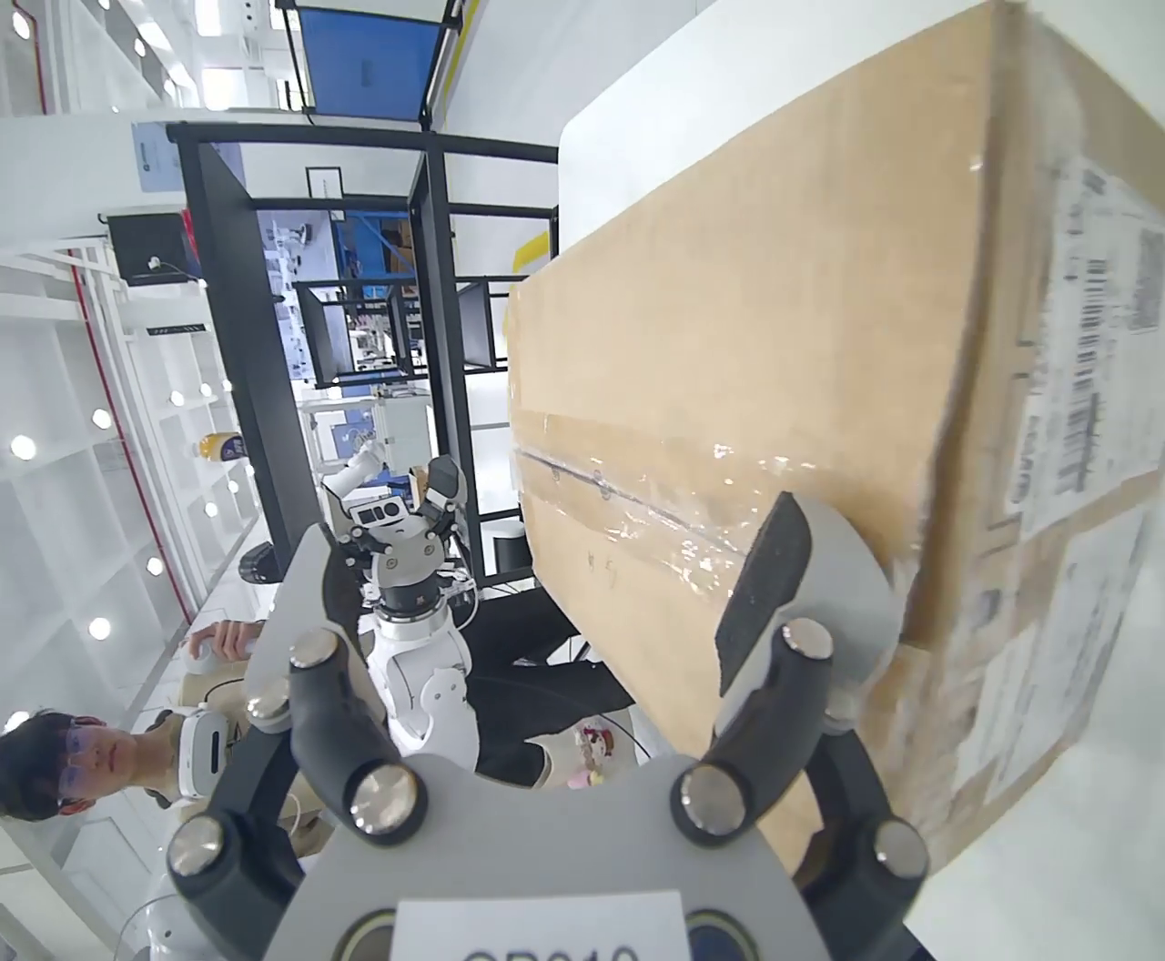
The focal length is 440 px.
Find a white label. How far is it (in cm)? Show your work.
Position in the image: (608, 925)
Edges: (395, 925), (684, 925)
Apparent span = 684 - 395 = 289 px
True span ≈ 3.0 cm
Depth = focal length · true span / apparent span = 440 · 3.0 / 289 = 4.6 cm
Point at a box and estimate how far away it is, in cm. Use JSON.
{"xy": [916, 328], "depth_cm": 8.4}
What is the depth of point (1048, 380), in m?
0.086
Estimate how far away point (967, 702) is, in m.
0.106
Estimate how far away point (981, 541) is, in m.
0.090
